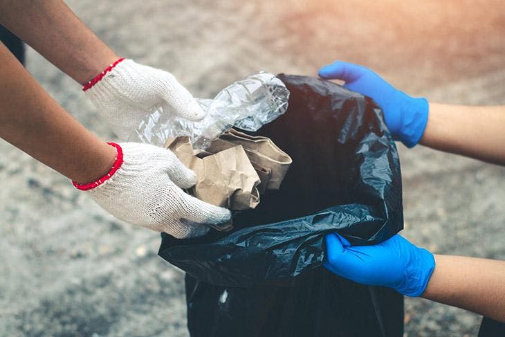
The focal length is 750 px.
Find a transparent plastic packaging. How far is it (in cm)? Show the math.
Position in the image: (220, 112)
Edge pixels: (129, 140), (288, 91)
Apparent span = √((288 - 129)² + (140 - 91)²) = 166 px
Actual span ≈ 21.6 cm
Distance = focal length × actual span / apparent span = 750 × 21.6 / 166 = 97.6 cm
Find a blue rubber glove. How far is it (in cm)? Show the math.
Position in the image: (387, 98)
Edge pixels: (334, 62), (424, 129)
Apparent span = √((424 - 334)² + (129 - 62)²) = 112 px
Actual span ≈ 15.8 cm
Distance = focal length × actual span / apparent span = 750 × 15.8 / 112 = 105.8 cm
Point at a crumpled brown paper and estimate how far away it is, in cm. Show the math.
Position in the image: (233, 169)
Edge pixels: (165, 146), (286, 172)
Apparent span = √((286 - 165)² + (172 - 146)²) = 124 px
Actual span ≈ 15.1 cm
Distance = focal length × actual span / apparent span = 750 × 15.1 / 124 = 91.3 cm
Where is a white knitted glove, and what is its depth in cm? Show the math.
Position in the image: (154, 192)
Edge pixels: (74, 183), (225, 221)
Apparent span = √((225 - 74)² + (221 - 183)²) = 156 px
Actual span ≈ 17.8 cm
Distance = focal length × actual span / apparent span = 750 × 17.8 / 156 = 85.6 cm
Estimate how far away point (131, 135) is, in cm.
101.0
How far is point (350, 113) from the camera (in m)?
0.972
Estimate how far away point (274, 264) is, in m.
0.835
